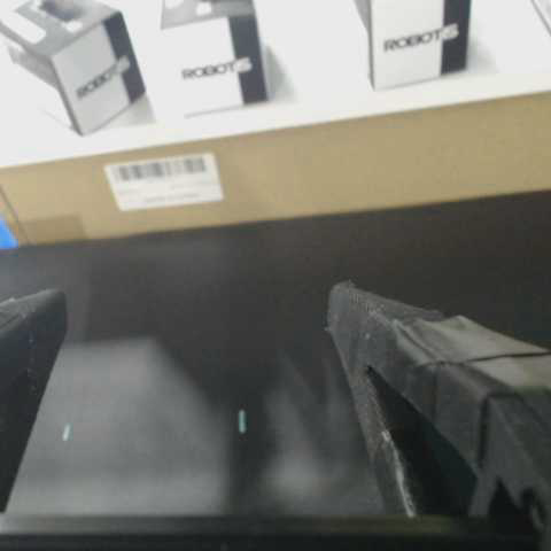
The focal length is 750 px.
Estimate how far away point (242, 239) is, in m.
0.48
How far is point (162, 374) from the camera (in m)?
0.43
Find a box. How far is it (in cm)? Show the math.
Location: (72, 43)
Edges: (42, 80), (123, 21)
Size in the image = sqrt((123 - 42)^2 + (80 - 21)^2) = 100 px
Physical size: about 5.2 cm
Distance = focal length * physical size / size in the image = 750 * 5.2 / 100 = 39.0 cm
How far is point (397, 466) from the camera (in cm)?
13.0
